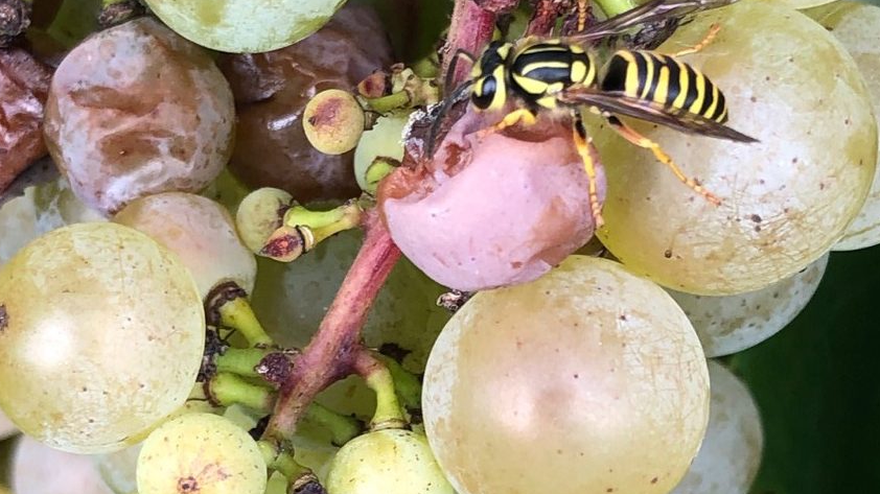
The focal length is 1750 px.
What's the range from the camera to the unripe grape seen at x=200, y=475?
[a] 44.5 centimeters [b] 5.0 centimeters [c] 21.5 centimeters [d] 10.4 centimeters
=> d
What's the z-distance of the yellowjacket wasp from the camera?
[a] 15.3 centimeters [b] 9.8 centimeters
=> b
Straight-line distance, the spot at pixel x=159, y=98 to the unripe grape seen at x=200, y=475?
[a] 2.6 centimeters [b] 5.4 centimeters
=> a
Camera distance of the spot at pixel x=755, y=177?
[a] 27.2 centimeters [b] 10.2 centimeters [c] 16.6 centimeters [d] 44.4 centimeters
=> b
